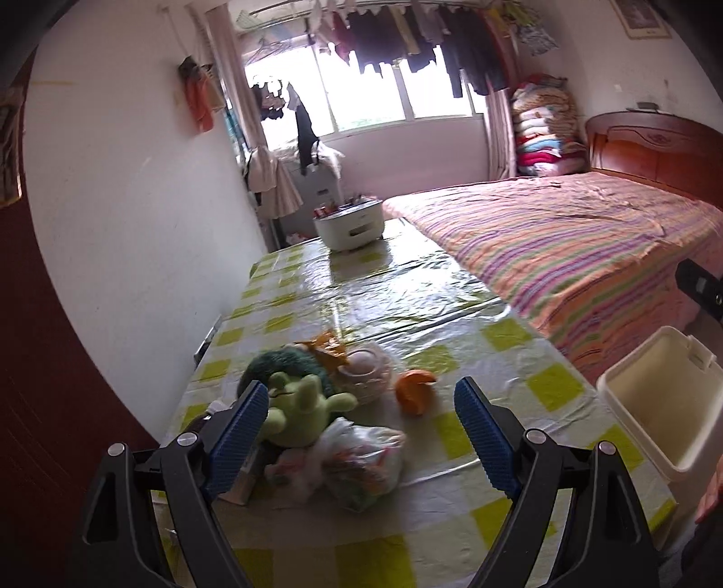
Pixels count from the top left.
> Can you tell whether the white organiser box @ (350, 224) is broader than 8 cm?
Yes
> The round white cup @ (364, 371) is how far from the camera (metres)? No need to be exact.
Approximately 0.30 m
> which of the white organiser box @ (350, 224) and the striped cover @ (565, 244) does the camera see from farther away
The white organiser box
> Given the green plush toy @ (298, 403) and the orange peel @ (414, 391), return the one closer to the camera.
The green plush toy
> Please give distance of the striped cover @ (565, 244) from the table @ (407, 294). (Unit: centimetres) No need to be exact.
Approximately 40 cm
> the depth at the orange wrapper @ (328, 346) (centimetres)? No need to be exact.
Approximately 28 cm
